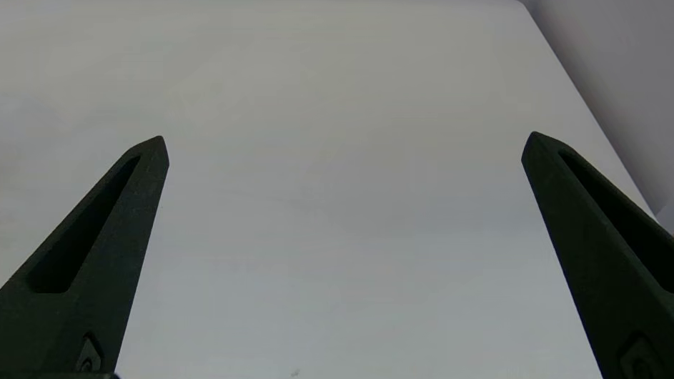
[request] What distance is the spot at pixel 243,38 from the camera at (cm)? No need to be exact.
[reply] Approx. 61 cm.
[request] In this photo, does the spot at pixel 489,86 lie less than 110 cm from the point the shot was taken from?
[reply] Yes.
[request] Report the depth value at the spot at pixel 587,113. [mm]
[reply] Approx. 527 mm.
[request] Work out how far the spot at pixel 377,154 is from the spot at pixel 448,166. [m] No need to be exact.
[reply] Approx. 0.07 m.
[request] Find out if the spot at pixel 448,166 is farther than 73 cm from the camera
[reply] No.
